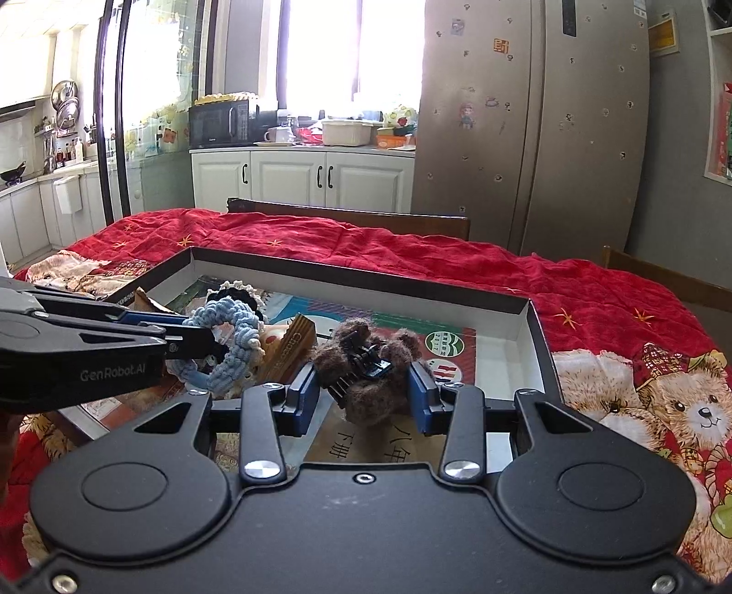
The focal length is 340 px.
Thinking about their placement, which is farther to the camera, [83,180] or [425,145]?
[83,180]

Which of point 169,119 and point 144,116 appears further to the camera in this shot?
point 169,119

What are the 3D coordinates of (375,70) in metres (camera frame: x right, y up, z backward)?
(0.067, 1.304, -1.742)

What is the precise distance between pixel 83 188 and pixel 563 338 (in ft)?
9.880

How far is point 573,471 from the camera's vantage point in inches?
1.90

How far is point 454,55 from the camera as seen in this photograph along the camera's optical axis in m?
0.964

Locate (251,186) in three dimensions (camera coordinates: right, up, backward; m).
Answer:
(-0.630, 0.566, -1.777)

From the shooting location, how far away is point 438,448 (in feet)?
0.544

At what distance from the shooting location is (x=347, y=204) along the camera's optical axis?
1689 millimetres

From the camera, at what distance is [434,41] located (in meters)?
0.954

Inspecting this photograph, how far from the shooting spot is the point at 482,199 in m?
1.176

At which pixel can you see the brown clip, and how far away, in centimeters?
(366,366), 13.6 centimeters

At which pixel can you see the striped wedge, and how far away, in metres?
(298, 343), 0.179 metres

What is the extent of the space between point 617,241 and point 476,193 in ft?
2.069

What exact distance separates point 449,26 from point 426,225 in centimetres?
92.6

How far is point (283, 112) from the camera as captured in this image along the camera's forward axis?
6.057 ft

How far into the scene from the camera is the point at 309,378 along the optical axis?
4.57 inches

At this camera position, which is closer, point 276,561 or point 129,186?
point 276,561

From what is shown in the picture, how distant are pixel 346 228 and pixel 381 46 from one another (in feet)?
5.939
